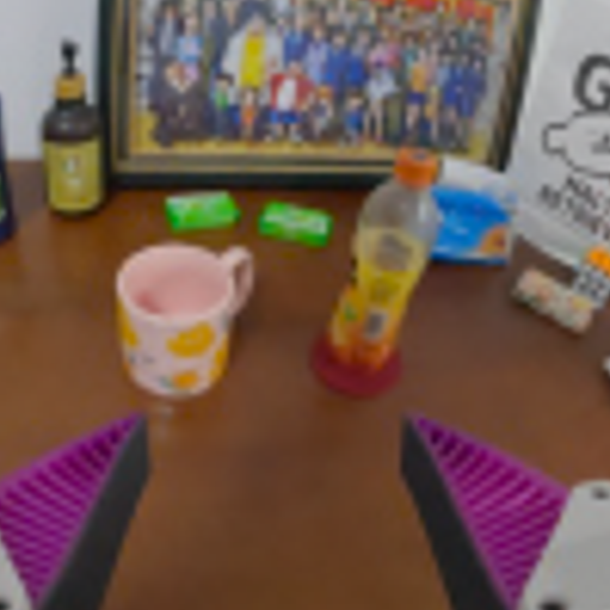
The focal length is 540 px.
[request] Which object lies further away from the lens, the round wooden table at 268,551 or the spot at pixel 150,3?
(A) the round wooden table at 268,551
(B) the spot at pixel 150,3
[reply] B
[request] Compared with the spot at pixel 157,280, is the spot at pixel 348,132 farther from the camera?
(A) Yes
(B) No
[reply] A
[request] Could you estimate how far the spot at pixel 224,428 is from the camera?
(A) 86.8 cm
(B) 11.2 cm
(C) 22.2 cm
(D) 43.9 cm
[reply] D
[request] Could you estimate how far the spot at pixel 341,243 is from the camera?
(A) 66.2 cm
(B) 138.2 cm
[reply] A
